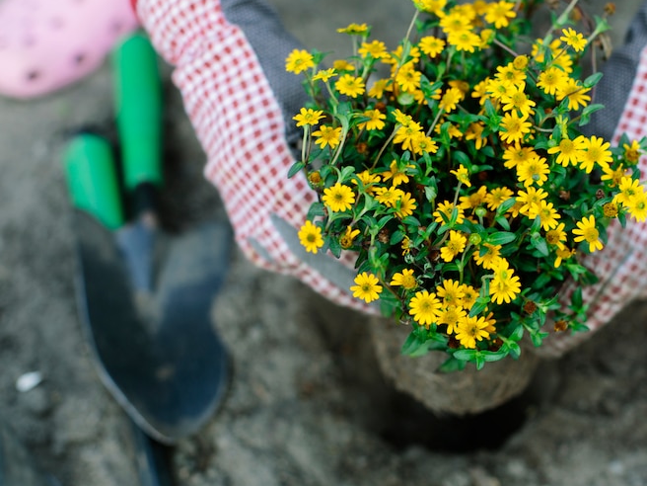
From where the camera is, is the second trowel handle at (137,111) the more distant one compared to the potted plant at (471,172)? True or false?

True.

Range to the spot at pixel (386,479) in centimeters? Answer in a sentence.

The distance from the camera to the spot at pixel (386,479) comes out to 73.1 cm.

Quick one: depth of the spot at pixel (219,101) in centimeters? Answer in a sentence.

The estimated depth of the spot at pixel (219,101) from the camera is 63.2 cm.

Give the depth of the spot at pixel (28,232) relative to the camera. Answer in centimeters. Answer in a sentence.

Seen from the camera, the spot at pixel (28,232) lies at a depth of 81.8 cm.

